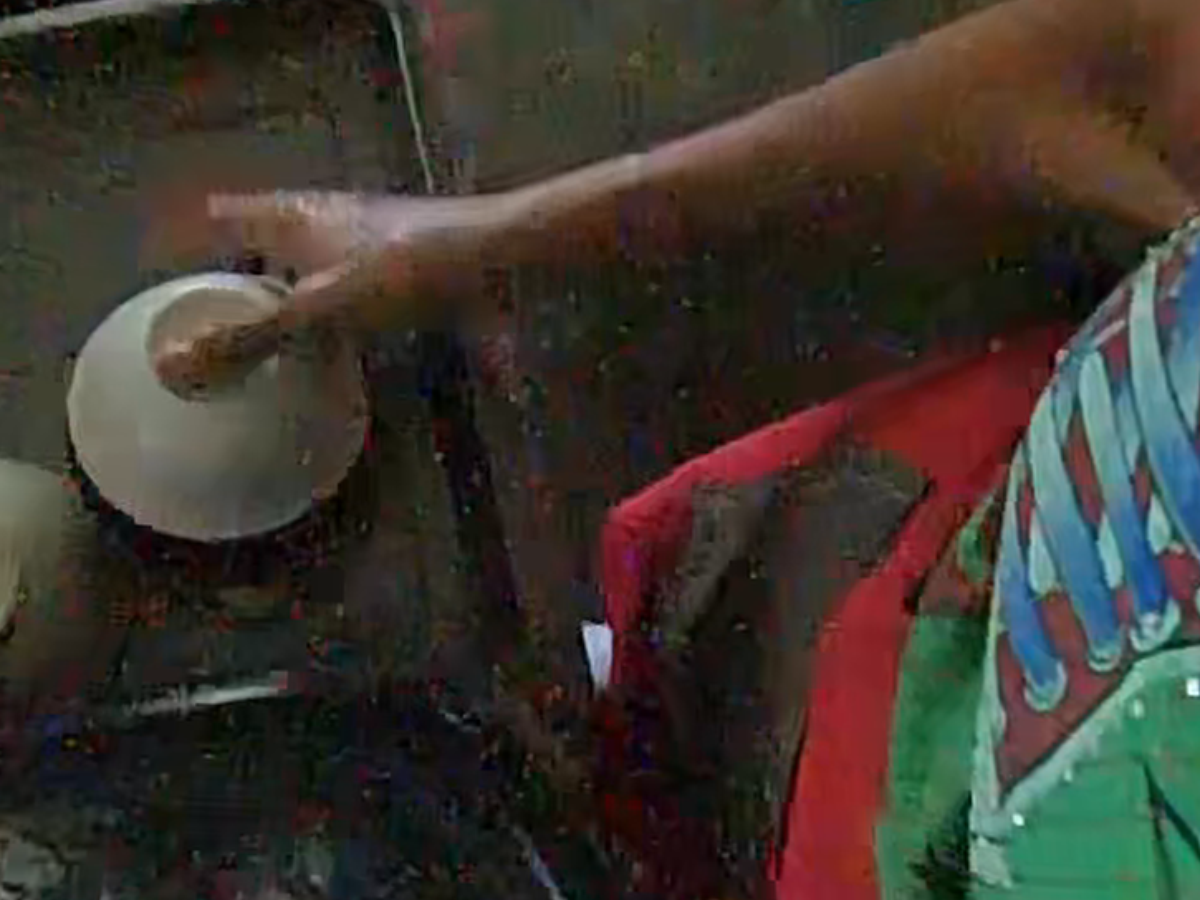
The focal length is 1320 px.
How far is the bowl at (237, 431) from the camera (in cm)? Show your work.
Opposite edges: (66, 408), (370, 408)
Actual size: about 10.9 cm
Apparent size = 370 - 66 = 304 px
Distance = focal length * actual size / apparent size = 1320 * 10.9 / 304 = 47.3 cm
